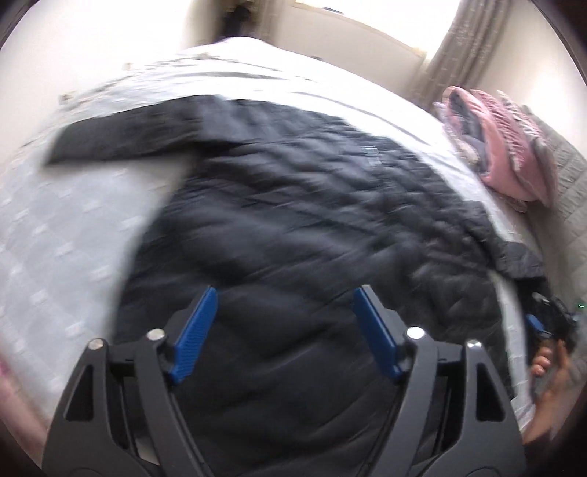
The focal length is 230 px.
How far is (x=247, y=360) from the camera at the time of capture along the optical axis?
13.4 cm

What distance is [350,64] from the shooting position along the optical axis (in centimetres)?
156.9

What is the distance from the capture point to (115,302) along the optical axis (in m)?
0.141

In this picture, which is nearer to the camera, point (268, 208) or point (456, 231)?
point (268, 208)

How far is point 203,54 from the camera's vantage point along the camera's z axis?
56.0 cm

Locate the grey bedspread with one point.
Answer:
[65,227]

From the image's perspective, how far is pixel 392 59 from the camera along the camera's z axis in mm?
1448

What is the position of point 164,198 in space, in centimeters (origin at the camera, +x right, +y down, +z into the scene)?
(-12.8, -3.8, 21.1)

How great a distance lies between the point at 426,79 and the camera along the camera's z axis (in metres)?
1.429

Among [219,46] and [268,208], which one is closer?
[268,208]

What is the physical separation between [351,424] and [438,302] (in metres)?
0.182

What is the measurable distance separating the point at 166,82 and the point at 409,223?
56.5 centimetres

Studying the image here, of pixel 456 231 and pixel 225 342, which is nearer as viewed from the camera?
pixel 225 342

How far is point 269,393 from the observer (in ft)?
0.412

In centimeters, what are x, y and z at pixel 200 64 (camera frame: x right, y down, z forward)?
(-26.0, -51.3, 50.0)

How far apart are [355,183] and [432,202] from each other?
16.9 centimetres

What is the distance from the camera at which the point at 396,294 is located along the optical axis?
8.31 inches

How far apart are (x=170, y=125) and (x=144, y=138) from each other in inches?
1.75

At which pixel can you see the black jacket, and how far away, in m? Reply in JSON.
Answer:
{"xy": [311, 227], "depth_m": 0.228}
